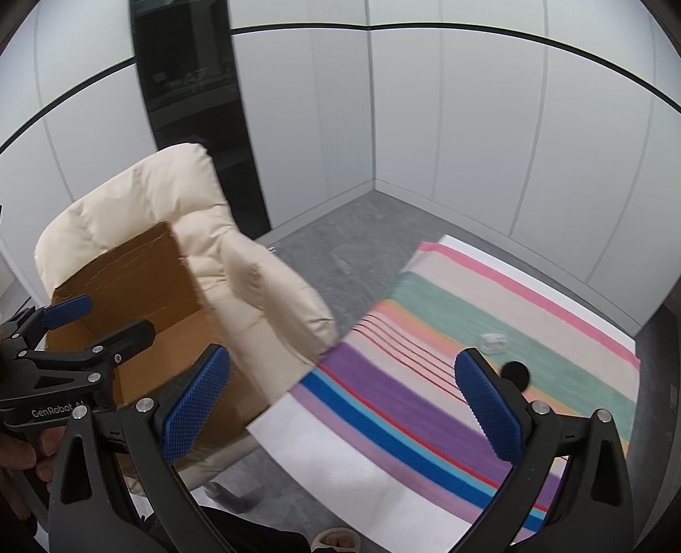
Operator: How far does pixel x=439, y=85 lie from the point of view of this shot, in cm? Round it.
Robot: Looks like 94 centimetres.
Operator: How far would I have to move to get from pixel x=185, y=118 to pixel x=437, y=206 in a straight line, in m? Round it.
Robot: Just about 1.28 metres.
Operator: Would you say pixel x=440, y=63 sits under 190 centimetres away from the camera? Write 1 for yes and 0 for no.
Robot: 1
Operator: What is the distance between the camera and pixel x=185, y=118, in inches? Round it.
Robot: I'd estimate 29 inches.
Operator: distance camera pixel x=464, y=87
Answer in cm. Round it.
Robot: Pixel x=464, y=87 sits about 86 centimetres away.
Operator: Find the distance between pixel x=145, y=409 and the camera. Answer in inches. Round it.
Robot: Around 2 inches.
